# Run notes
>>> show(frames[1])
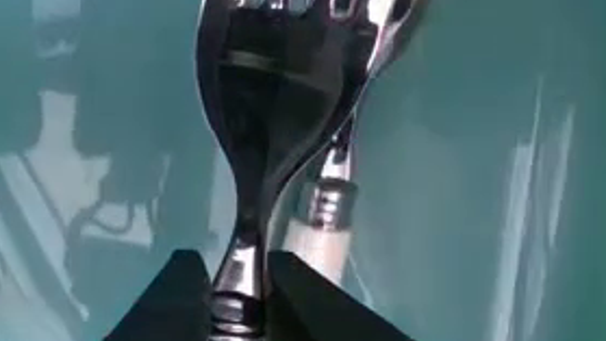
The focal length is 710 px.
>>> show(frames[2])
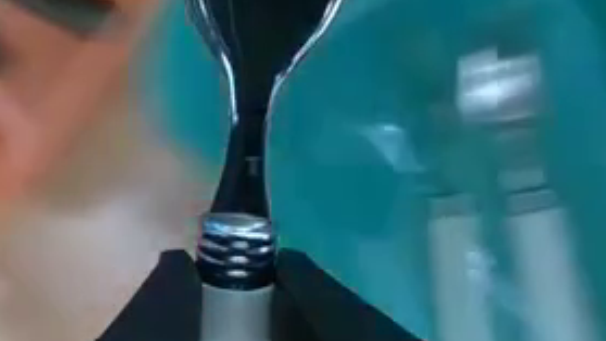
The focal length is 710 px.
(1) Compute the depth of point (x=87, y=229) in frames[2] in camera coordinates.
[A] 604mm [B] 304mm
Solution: [B]
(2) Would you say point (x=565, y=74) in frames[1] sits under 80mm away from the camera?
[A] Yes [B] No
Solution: [B]
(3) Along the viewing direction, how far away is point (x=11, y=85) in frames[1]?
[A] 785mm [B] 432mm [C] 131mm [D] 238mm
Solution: [C]
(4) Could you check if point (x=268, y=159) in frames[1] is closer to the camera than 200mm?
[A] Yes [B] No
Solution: [A]
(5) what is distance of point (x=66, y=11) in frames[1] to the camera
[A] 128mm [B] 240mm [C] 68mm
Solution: [A]
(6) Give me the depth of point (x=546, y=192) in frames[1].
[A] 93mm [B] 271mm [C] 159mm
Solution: [C]
